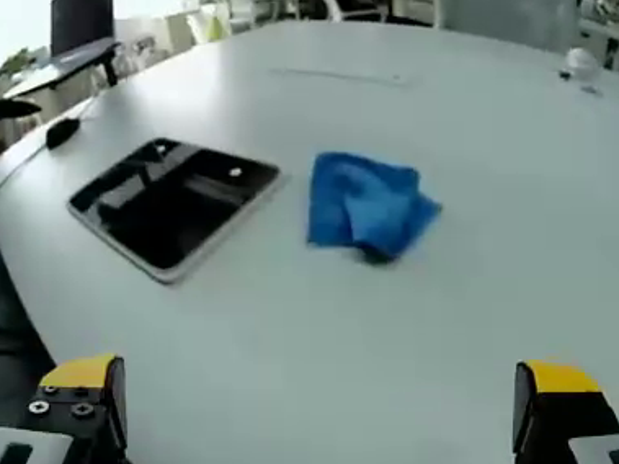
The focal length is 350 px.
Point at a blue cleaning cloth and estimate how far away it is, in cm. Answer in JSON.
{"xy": [369, 206], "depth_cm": 26.1}
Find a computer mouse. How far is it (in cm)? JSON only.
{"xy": [61, 129], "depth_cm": 53.2}
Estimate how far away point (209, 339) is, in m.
0.206
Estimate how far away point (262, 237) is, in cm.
27.6
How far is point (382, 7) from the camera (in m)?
2.107
